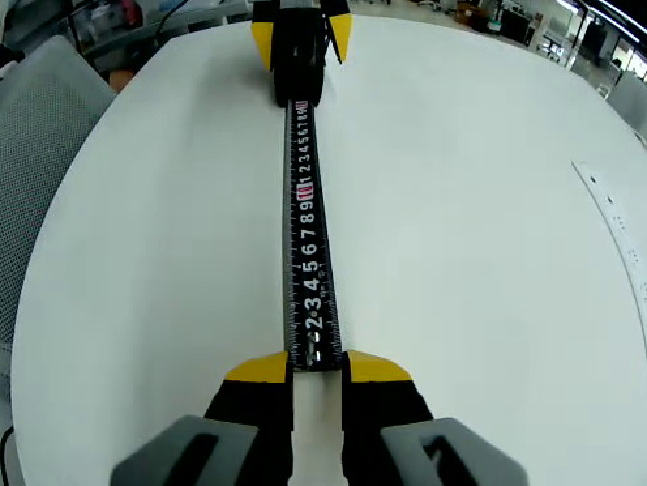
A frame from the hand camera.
<question>Measured from the camera, is the point at column 431, row 374 farther than the point at column 148, row 68? Write 1 for yes and 0 for no.</question>
<answer>0</answer>
<question>Estimate the camera's range to the point at column 247, row 99. Report lengths in cm.</question>
<answer>24 centimetres</answer>
<question>Can you tell me which is farther away, the point at column 115, row 229 or the point at column 431, row 403?</question>
<answer>The point at column 115, row 229</answer>
